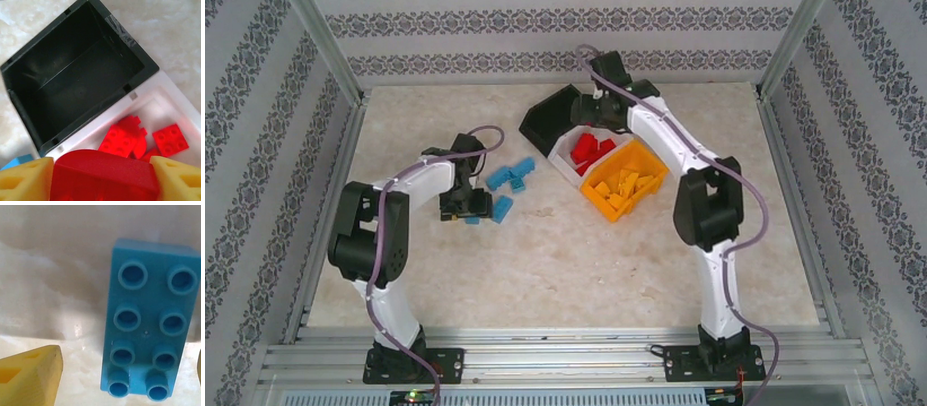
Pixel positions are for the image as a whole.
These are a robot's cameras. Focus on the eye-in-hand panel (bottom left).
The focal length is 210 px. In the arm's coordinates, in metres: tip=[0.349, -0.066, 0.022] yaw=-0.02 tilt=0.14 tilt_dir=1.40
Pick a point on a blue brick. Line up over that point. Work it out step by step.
Blue brick: at (151, 327)
Where the gripper would land: (130, 357)
Offset right in the image ≈ 0.007 m
Offset up in the image ≈ 0.022 m
Image right, in the arm's axes = (cos(yaw), sin(yaw)) = (cos(-0.02), sin(-0.02)) = (1.000, -0.020)
Image up, in the arm's axes = (-sin(yaw), cos(yaw)) = (0.020, 1.000)
Move = offset right × image right + offset up × image up = 0.007 × (1.000, -0.020) + 0.022 × (0.020, 1.000) = (0.007, 0.022) m
Goal = tip + move = (0.349, -0.066) + (0.007, 0.022) = (0.356, -0.044) m
Distance to move = √(0.007² + 0.022²) = 0.023 m
Lined up to begin with (within 0.02 m)? 0.023 ≥ 0.02, so no
